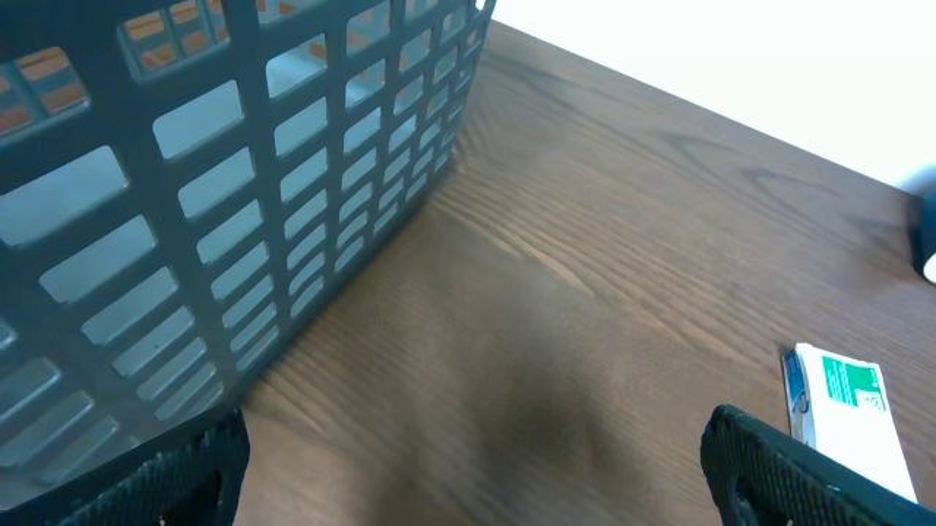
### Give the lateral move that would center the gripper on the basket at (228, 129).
Left 6.7 centimeters

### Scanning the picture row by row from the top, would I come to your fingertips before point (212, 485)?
Yes

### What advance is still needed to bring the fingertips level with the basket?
6.4 centimeters

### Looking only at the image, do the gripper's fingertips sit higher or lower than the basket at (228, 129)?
Lower

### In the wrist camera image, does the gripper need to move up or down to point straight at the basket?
Up

